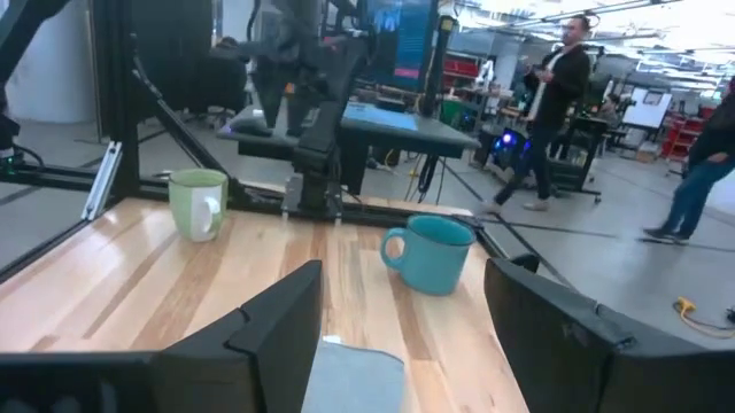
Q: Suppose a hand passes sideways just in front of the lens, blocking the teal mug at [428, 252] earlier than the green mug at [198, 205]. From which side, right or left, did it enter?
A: right
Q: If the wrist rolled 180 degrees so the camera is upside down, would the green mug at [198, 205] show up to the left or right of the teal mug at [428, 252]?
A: right
